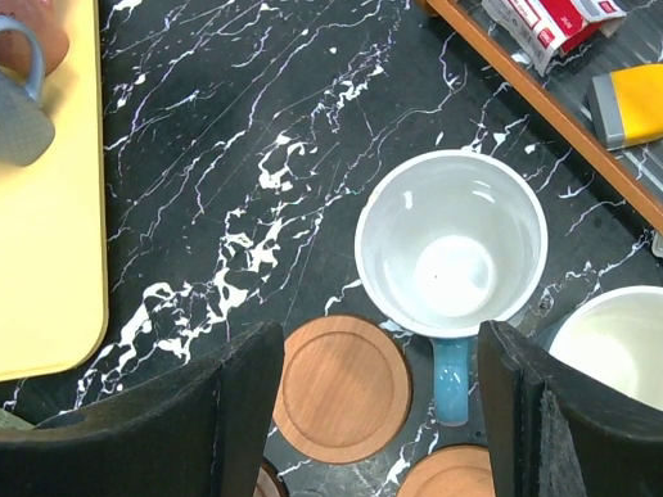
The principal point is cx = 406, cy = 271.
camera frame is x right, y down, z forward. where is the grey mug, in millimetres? (-262, -96, 343)
